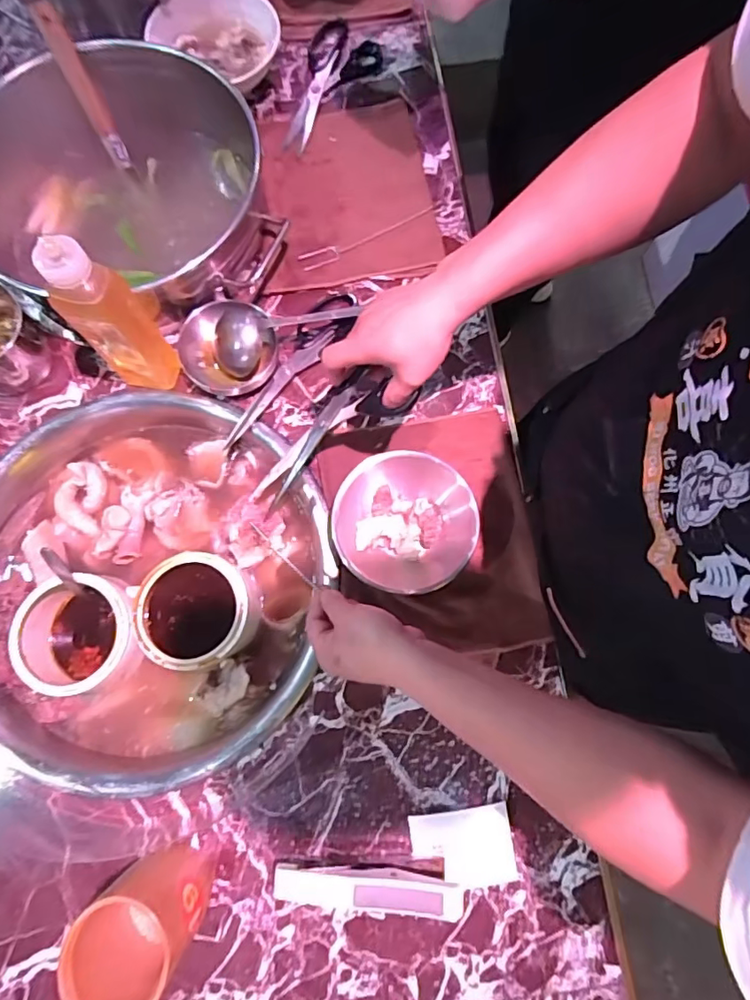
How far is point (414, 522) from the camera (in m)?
0.56
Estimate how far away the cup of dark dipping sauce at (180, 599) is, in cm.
59.4
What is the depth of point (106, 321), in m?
0.52
